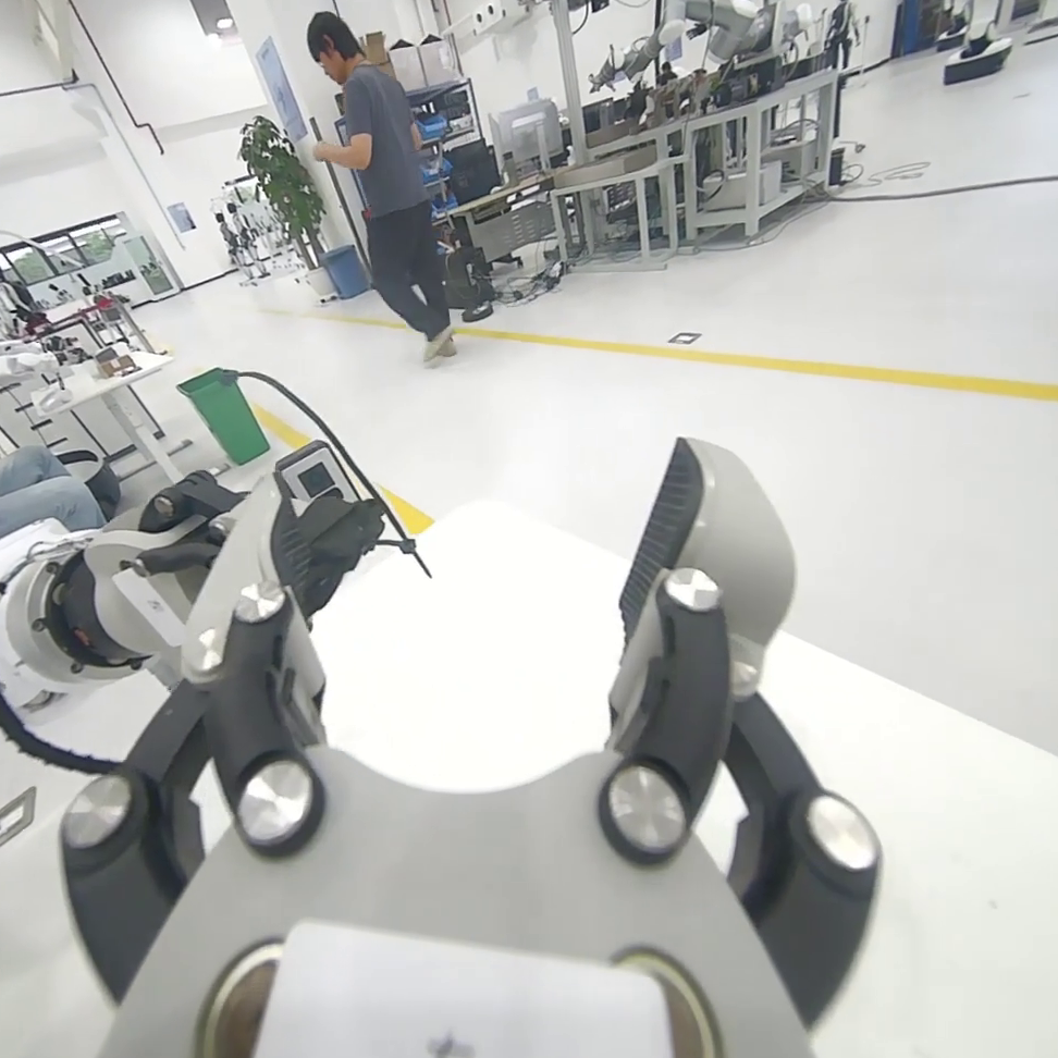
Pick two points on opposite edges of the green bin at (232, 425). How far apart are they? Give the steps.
Real size ≈ 49.9 cm
Edge pixels: (199, 374), (260, 455)
Size in the image = √((260 − 199)² + (455 − 374)²) = 101 px
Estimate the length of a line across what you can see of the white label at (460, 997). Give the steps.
Real size ≈ 3.5 cm
Edge pixels: (271, 997), (663, 997)
Size in the image = 663 − 271 = 392 px
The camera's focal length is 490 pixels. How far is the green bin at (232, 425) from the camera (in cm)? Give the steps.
Distance from the camera = focal length × real size ÷ size in the image = 490 × 49.9 ÷ 101 = 242.1 cm
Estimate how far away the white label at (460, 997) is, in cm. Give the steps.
Distance from the camera = focal length × real size ÷ size in the image = 490 × 3.5 ÷ 392 = 4.4 cm
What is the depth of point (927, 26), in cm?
477.4
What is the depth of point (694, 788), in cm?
6.2
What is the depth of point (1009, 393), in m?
1.454
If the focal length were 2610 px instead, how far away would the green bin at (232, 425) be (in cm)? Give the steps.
Distance from the camera = focal length × real size ÷ size in the image = 2610 × 49.9 ÷ 101 = 1289.5 cm
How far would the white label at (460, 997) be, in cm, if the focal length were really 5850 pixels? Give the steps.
Distance from the camera = focal length × real size ÷ size in the image = 5850 × 3.5 ÷ 392 = 52.2 cm
